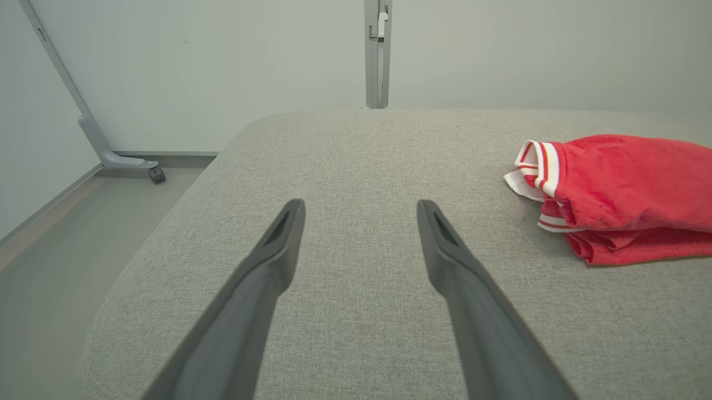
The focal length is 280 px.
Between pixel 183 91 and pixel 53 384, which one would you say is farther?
pixel 183 91

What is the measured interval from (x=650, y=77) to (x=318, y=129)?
862 mm

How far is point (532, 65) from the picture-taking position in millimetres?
691

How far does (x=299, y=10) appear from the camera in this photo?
65.9 cm

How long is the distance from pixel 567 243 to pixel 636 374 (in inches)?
4.01

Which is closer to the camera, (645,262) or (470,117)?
(645,262)

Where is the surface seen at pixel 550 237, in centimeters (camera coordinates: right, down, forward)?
(17.4, 3.3, 25.0)

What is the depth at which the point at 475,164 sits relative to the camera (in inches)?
13.07

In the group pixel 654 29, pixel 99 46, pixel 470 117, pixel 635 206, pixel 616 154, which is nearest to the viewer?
pixel 635 206

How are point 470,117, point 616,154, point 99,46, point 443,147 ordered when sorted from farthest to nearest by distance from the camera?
point 99,46 > point 470,117 > point 443,147 > point 616,154

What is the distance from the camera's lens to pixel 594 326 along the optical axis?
0.663 feet

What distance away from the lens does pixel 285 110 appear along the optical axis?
822mm

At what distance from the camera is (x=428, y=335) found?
0.681 ft

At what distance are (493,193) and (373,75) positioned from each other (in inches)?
22.26

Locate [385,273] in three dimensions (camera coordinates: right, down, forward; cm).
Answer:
(2.5, 6.2, 23.9)

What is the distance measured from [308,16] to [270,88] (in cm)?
21.9

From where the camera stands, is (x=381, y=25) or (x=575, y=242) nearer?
(x=575, y=242)

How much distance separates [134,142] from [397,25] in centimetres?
92.9

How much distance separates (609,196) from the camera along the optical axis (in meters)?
0.215

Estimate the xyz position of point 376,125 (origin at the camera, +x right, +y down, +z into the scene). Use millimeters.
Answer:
(33, -117, 437)

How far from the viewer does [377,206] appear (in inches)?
11.43

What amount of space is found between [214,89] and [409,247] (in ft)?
2.621

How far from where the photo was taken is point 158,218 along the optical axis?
807 mm
